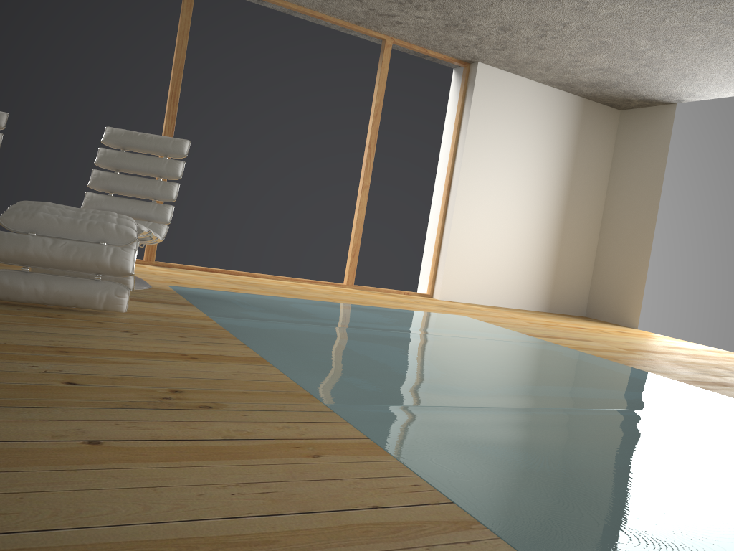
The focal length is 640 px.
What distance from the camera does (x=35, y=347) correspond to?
6.66ft

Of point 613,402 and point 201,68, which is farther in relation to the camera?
point 201,68

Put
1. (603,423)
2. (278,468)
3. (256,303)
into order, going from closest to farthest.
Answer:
(278,468) < (603,423) < (256,303)

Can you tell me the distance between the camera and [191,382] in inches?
75.2

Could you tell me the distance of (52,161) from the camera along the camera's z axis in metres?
4.89

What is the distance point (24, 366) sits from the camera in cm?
180

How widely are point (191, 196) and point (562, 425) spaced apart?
4.07 meters

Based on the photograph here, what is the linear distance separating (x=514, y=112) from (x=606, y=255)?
2.03m

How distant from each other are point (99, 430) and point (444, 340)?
2.48 metres

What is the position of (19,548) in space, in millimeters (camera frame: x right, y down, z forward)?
(-494, 415, 903)

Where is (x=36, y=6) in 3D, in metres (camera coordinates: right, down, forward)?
(-2.46, -1.86, 4.73)

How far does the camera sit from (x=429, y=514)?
1.24 m

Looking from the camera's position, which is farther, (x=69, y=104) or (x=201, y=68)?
(x=201, y=68)

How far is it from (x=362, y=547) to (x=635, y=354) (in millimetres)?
3949

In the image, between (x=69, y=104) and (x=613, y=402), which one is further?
(x=69, y=104)

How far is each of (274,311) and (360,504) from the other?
2535 millimetres

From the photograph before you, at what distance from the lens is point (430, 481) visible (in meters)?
1.41

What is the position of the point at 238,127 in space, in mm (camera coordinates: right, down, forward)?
(-1119, -1122, 5527)

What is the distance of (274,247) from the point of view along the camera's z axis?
19.0ft

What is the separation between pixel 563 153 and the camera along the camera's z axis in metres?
7.09

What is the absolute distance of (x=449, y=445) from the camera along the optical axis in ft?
5.56

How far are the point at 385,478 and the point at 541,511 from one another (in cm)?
34

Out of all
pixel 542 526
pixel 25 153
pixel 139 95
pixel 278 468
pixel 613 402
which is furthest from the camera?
pixel 139 95
